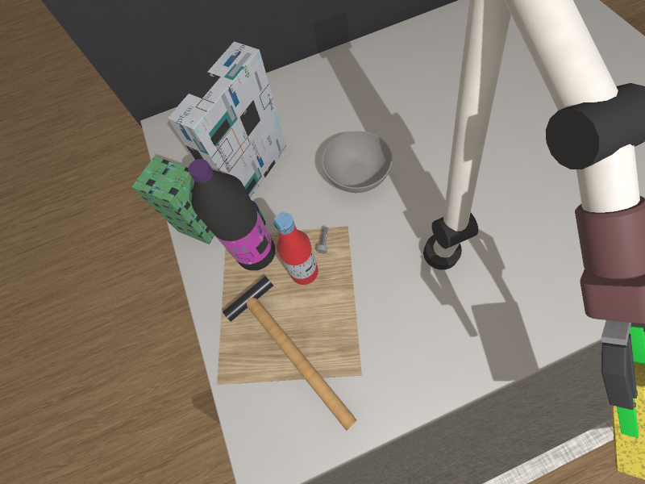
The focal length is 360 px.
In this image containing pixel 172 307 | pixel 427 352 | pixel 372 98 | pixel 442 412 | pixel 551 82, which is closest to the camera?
pixel 551 82

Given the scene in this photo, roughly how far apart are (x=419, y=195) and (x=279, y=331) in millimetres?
425

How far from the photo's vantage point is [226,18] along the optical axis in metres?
0.859

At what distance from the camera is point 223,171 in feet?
2.347

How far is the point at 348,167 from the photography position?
0.860 meters

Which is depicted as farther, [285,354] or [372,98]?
[372,98]

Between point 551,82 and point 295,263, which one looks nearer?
point 551,82

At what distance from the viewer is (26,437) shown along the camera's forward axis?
141.0 centimetres

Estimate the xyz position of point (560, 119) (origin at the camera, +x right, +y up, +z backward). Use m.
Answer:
(0.203, 0.104, -0.309)

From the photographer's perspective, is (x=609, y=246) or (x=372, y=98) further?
(x=372, y=98)

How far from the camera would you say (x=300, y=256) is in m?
0.624

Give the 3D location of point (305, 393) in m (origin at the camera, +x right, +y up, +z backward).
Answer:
(-0.031, -0.279, -0.671)

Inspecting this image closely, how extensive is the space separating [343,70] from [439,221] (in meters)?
0.587

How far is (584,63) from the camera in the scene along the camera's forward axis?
0.292m

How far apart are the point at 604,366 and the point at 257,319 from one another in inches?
21.67

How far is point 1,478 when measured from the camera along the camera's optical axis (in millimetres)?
1359

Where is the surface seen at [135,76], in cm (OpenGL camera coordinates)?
(-45.9, 40.5, -88.9)

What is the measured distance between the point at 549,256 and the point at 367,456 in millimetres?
812

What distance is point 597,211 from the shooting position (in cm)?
32.2

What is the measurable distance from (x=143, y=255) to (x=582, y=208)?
5.664 ft

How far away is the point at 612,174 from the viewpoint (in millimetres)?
303

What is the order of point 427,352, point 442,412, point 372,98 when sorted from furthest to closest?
point 372,98
point 427,352
point 442,412

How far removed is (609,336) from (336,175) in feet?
2.021
